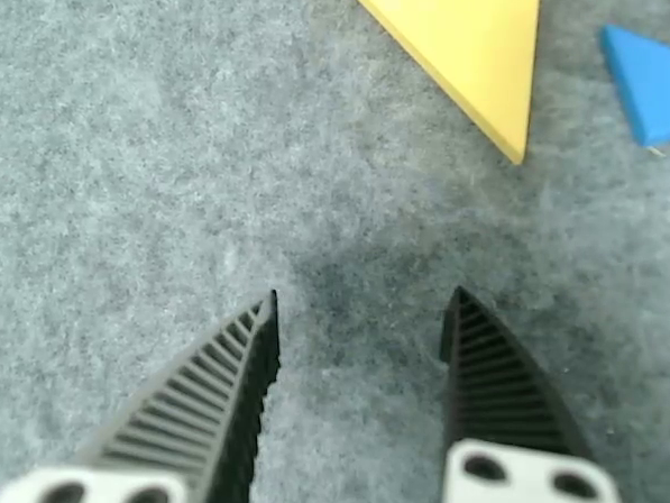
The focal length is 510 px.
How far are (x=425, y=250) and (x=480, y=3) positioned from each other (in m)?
0.065

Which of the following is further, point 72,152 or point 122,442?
point 72,152

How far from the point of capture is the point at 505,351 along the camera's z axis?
10.2 cm

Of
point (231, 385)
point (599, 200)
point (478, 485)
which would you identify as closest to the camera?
point (478, 485)

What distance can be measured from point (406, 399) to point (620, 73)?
0.094m

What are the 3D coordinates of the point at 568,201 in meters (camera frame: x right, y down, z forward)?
(0.057, -0.012, 0.128)

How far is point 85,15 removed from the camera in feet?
0.553

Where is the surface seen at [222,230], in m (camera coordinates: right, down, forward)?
(-0.033, -0.006, 0.147)

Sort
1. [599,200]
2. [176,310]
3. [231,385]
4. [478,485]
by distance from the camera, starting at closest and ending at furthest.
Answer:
[478,485] < [231,385] < [599,200] < [176,310]

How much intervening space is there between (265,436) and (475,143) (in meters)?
0.095

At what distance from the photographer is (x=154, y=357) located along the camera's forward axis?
147 millimetres

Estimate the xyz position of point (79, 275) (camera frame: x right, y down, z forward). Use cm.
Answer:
(-8.0, 0.7, 15.7)

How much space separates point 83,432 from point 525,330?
0.128 meters

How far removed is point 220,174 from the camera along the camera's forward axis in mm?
149

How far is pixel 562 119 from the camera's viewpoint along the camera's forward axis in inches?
5.10

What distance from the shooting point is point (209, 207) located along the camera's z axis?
0.488 feet

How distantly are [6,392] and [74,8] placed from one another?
0.129 metres

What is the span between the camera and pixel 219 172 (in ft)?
0.489

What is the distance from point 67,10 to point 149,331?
0.115 m

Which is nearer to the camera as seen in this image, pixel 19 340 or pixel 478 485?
pixel 478 485

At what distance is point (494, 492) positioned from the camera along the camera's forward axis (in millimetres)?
70

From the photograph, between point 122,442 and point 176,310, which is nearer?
point 122,442

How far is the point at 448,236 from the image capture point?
0.132 m
